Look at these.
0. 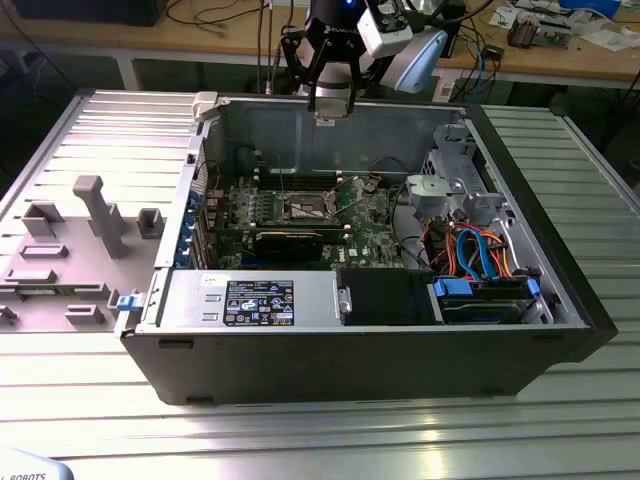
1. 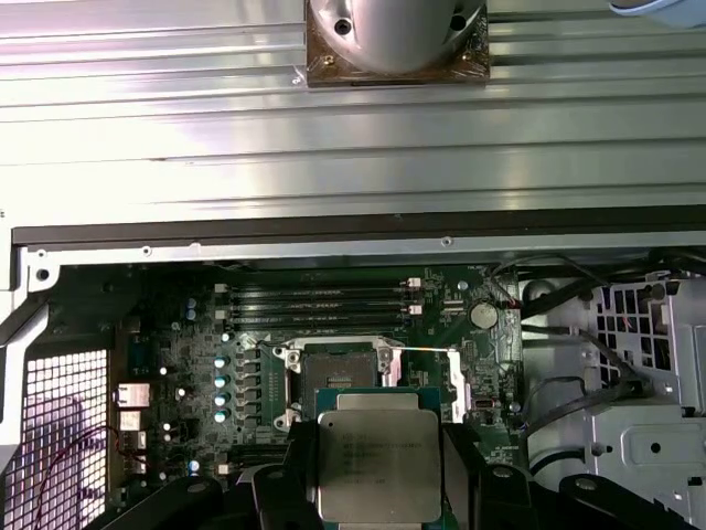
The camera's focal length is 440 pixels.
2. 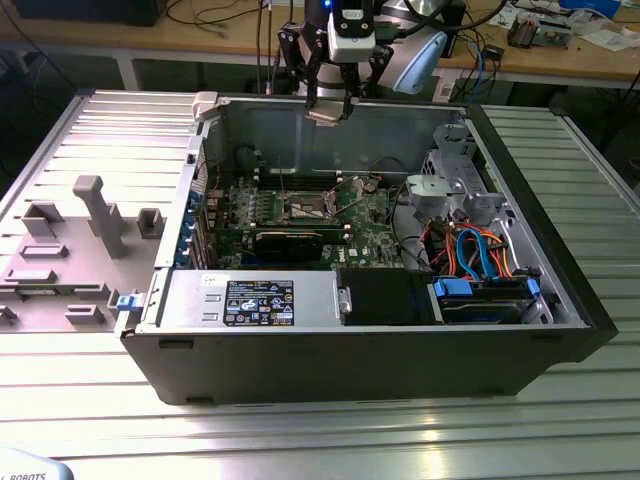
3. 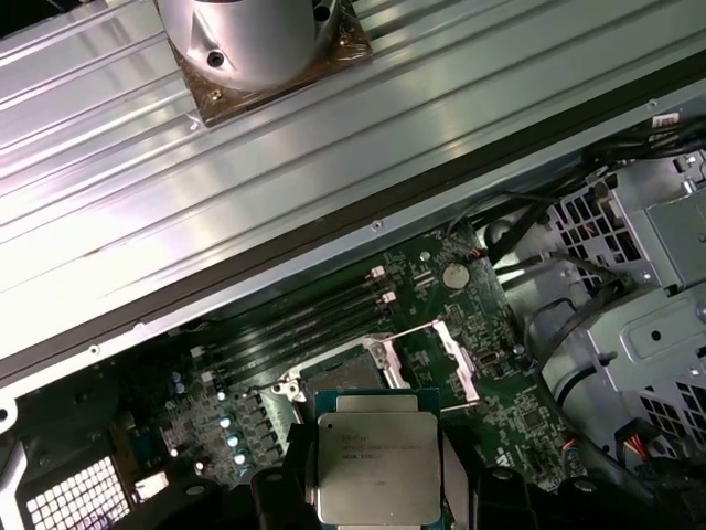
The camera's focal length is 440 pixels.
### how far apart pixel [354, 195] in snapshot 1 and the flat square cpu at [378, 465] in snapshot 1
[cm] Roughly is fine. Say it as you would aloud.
twenty-six centimetres

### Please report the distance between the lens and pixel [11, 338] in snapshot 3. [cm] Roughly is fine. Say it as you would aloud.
thirty-seven centimetres

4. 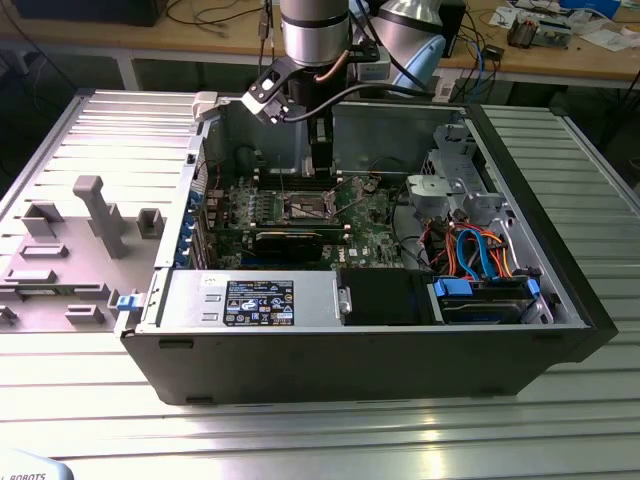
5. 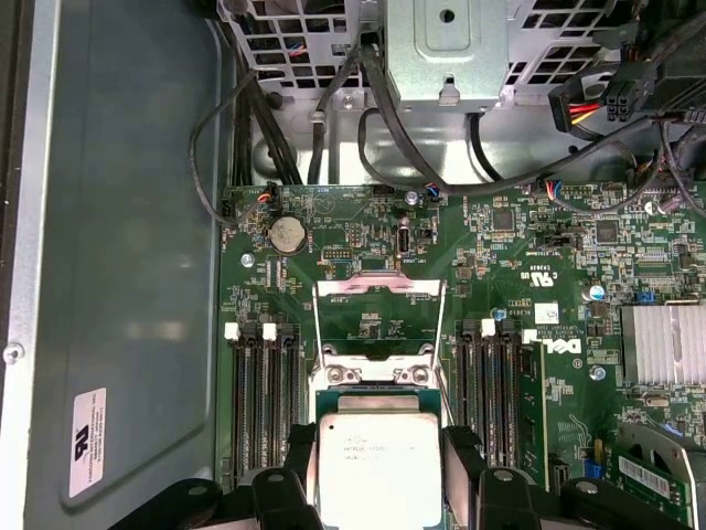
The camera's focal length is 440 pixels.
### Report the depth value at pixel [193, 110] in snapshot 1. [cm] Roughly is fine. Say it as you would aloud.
thirty-nine centimetres

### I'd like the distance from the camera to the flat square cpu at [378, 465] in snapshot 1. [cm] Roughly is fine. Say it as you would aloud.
fifteen centimetres

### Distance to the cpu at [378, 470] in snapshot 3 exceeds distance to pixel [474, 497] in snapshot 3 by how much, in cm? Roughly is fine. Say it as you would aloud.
four centimetres

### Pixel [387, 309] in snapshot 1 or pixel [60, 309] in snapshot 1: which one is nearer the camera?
pixel [60, 309] in snapshot 1

